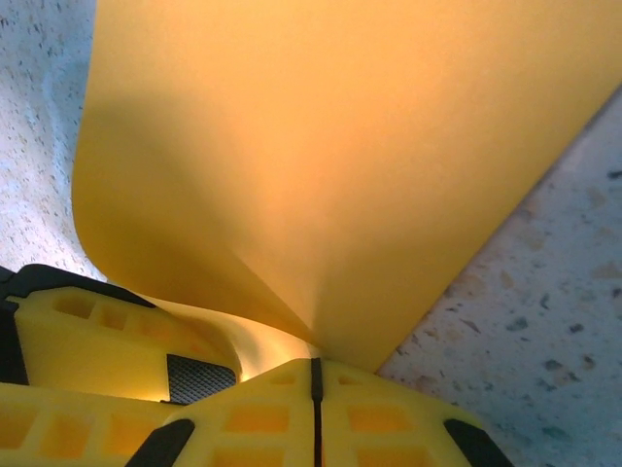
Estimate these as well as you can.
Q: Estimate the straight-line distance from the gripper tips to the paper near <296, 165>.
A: 0.052 m
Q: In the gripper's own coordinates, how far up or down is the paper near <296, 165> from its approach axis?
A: up 0.052 m
